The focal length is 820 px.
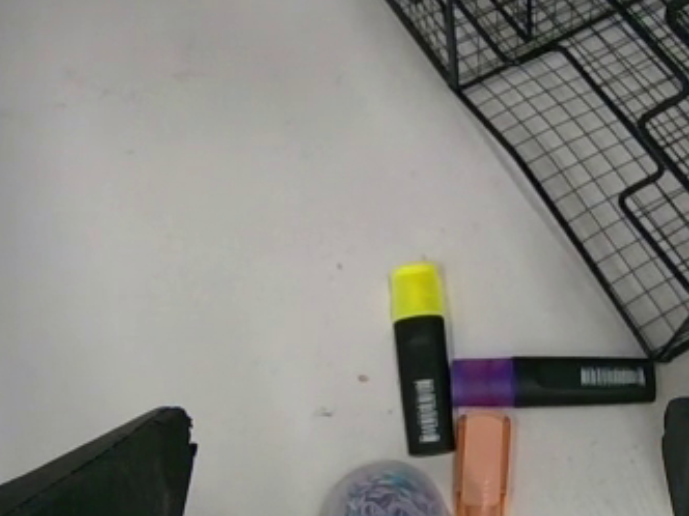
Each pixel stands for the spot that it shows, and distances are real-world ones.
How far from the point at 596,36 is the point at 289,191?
0.218 m

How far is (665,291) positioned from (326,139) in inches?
8.79

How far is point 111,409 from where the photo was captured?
46.2cm

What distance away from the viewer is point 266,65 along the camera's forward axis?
1.820 feet

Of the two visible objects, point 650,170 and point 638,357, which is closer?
point 638,357

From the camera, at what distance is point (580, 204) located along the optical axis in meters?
0.463

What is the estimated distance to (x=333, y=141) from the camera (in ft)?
1.695

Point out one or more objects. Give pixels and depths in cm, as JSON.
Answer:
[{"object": "yellow highlighter", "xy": [424, 357], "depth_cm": 42.4}, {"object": "desk", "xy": [142, 125], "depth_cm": 55.0}]

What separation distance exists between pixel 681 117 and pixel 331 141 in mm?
213

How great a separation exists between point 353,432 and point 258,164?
0.183m

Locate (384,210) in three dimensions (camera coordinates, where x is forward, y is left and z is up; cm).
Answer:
(48.7, -2.5, 2.8)

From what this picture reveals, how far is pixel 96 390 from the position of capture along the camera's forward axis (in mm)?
469

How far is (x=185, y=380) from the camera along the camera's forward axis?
1.513ft

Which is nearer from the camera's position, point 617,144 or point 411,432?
point 411,432

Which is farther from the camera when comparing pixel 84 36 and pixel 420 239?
pixel 84 36

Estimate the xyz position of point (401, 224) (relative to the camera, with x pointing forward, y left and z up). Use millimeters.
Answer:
(481, -34, 19)

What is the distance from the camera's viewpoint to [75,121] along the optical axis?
56.2cm

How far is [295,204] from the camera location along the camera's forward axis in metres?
0.500
